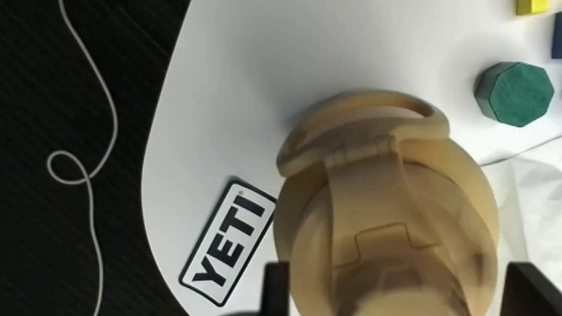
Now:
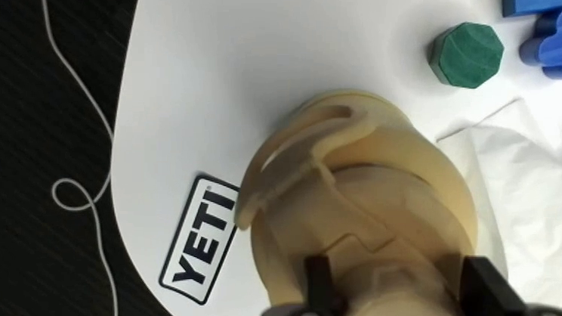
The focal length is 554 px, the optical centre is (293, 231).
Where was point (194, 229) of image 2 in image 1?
[221, 232]
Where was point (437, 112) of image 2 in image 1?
[478, 142]
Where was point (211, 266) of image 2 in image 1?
[233, 269]
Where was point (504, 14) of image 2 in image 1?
[553, 56]
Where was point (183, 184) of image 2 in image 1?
[216, 186]
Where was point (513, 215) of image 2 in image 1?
[545, 250]
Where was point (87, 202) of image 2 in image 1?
[82, 177]
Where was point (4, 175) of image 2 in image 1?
[0, 140]
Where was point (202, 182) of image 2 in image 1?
[234, 187]
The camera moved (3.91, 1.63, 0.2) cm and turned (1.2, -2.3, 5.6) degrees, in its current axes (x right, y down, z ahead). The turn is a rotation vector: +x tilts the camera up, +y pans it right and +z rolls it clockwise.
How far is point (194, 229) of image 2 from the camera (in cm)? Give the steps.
In image 1: (221, 232)
Lens distortion: small
With the camera's turn undone = (221, 232) rotated by (-1.2, 2.3, -5.6) degrees = (244, 249)
Shift in x = 244 − 194 = 50 px
Pixels from centre = 244 − 293 = -49 px
Depth = (focal length × move right − pixels from centre × move ahead) / shift = (554 × 3.91 − (-49) × 0.2) / 50 = (2166.14 − (-9.8)) / 50 = 2175.94 / 50 = 43.5 cm
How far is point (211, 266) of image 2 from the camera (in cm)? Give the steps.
In image 1: (233, 269)
Lens distortion: small
With the camera's turn undone = (233, 269) rotated by (-1.2, 2.3, -5.6) degrees = (260, 285)
Shift in x = 260 − 211 = 49 px
Pixels from centre = 260 − 293 = -33 px
Depth = (focal length × move right − pixels from centre × move ahead) / shift = (554 × 3.91 − (-33) × 0.2) / 49 = (2166.14 − (-6.6)) / 49 = 2172.74 / 49 = 44.3 cm
